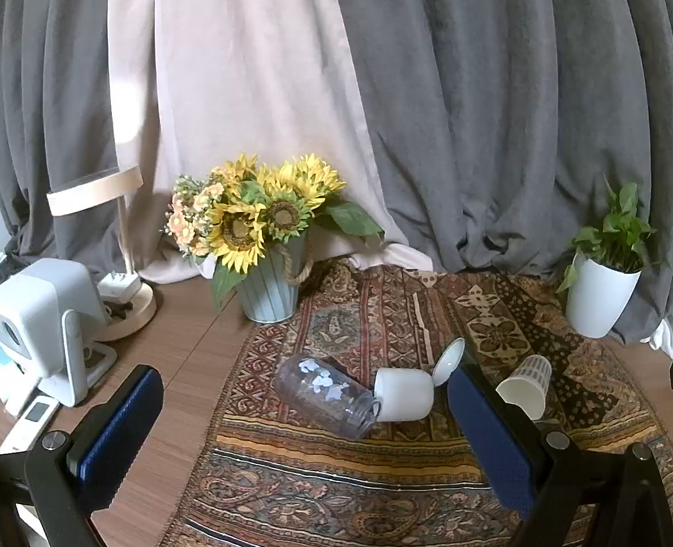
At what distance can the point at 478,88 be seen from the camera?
47.3cm

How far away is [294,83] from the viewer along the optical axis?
1.694 feet

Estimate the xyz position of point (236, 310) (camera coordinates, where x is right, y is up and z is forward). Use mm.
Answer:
(-187, -69, 630)

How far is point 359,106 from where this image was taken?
1.920ft

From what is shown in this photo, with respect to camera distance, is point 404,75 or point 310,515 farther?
point 404,75

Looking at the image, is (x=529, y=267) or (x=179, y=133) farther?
(x=529, y=267)

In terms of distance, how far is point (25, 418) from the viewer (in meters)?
0.325

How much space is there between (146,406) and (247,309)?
20.24 inches

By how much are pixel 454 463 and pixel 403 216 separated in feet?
1.584

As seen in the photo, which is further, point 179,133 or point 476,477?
point 179,133

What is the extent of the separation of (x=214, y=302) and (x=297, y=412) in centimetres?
33.8

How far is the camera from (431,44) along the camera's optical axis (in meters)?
0.432

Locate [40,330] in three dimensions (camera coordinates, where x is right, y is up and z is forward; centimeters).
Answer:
(-37.8, -7.6, 32.3)

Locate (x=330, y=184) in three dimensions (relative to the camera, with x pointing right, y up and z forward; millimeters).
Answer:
(-8, 138, 527)

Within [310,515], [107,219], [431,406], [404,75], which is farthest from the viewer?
[107,219]

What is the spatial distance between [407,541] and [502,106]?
24.68 inches

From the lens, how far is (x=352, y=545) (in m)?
0.264

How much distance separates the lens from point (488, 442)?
81 mm

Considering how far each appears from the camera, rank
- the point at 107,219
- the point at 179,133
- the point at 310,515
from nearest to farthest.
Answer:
the point at 310,515 → the point at 179,133 → the point at 107,219

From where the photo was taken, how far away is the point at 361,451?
14.56 inches

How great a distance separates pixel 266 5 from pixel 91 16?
0.407 m

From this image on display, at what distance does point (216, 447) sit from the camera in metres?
0.364
